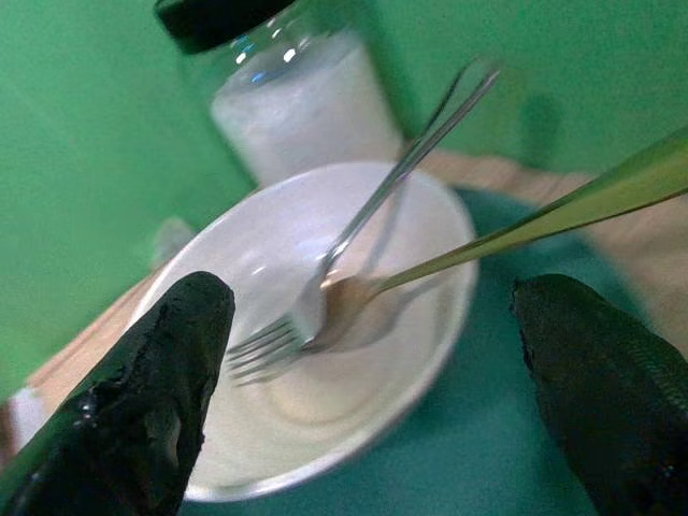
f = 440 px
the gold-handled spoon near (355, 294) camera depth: 22 centimeters
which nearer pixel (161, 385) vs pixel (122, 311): pixel (161, 385)
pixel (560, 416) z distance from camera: 8 centimeters
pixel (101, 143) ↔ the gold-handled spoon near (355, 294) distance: 22 centimeters
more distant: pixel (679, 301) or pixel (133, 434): pixel (679, 301)
